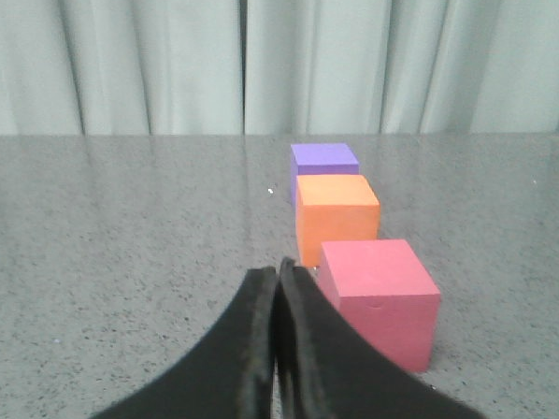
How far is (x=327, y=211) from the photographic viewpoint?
14.50 inches

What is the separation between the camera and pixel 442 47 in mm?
664

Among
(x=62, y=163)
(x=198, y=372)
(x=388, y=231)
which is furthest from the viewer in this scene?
(x=62, y=163)

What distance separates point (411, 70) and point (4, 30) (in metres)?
0.569

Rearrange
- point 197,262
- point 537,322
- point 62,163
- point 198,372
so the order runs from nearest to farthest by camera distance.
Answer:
point 198,372 < point 537,322 < point 197,262 < point 62,163

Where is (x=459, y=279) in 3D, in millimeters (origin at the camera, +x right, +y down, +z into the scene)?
(146, 56, 379)

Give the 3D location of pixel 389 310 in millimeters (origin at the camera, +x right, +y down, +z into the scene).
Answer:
(63, 58, 269)

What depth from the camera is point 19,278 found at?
37.5 cm

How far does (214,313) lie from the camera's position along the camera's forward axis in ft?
1.111

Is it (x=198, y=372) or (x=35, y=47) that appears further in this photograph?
(x=35, y=47)

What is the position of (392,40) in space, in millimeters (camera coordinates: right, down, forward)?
(166, -249, 672)

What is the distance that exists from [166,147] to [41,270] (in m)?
0.303

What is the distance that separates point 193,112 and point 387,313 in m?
0.505

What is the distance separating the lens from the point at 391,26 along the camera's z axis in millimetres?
660

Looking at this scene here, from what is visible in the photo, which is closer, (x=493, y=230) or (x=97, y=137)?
(x=493, y=230)

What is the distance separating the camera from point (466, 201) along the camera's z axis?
50.7cm

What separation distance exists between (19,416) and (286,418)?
0.235m

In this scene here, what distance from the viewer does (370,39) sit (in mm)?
646

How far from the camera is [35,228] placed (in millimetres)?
445

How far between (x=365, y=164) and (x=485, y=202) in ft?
0.513

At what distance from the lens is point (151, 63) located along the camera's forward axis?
65.5cm

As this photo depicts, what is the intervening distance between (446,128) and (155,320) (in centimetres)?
57.0

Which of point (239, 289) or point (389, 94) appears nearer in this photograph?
point (239, 289)
